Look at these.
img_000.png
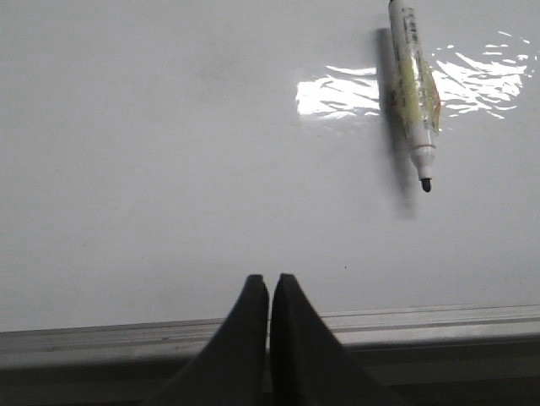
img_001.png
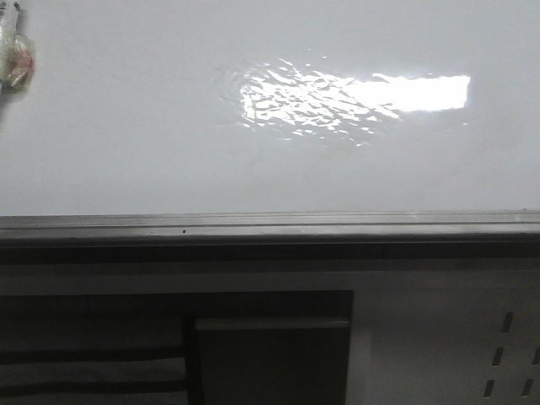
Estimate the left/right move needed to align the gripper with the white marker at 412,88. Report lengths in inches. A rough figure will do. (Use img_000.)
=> 3 inches right
